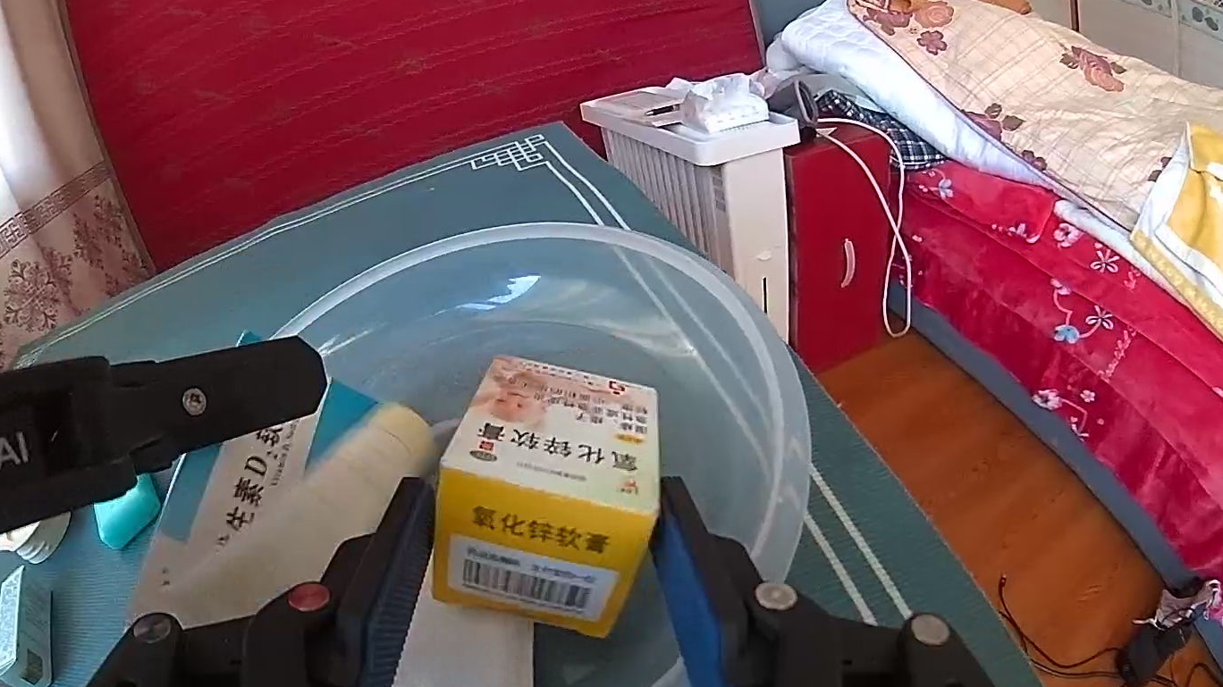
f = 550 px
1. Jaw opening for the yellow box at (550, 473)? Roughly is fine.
I'd estimate 4 cm.
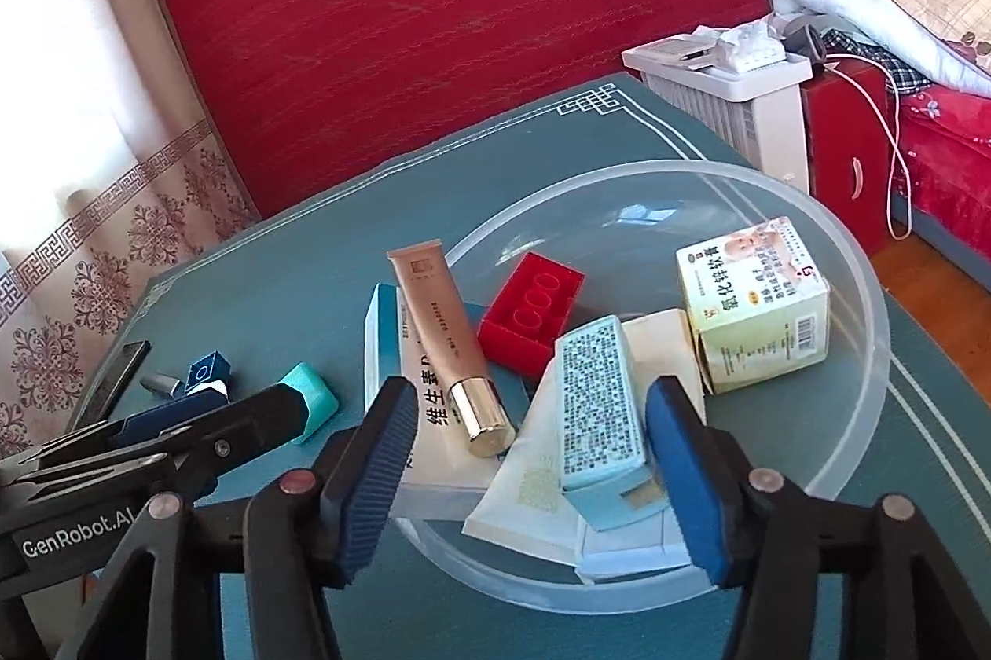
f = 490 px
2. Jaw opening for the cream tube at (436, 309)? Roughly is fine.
I'd estimate 2 cm.
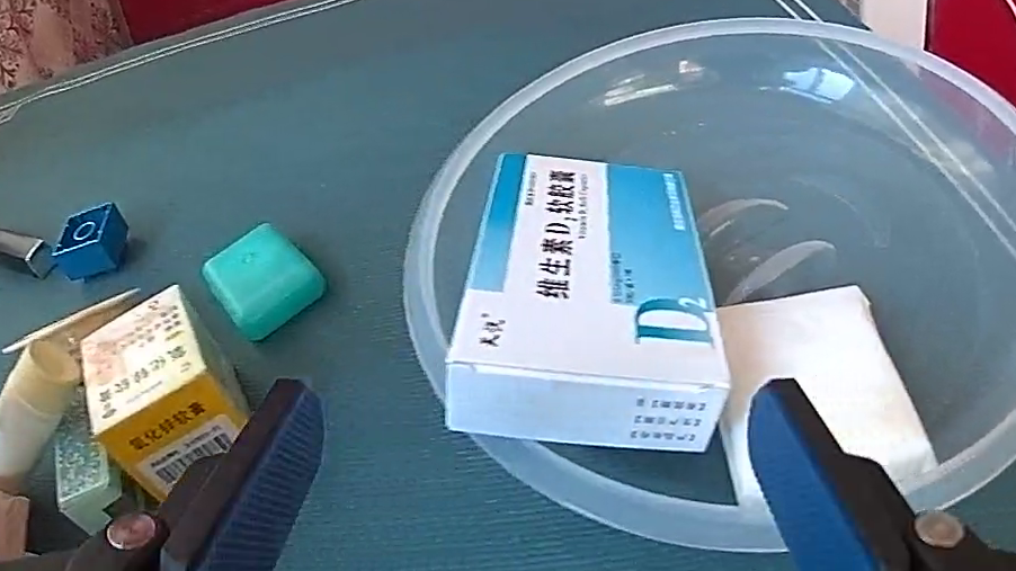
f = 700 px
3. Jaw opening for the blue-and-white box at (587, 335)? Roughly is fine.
I'd estimate 6 cm.
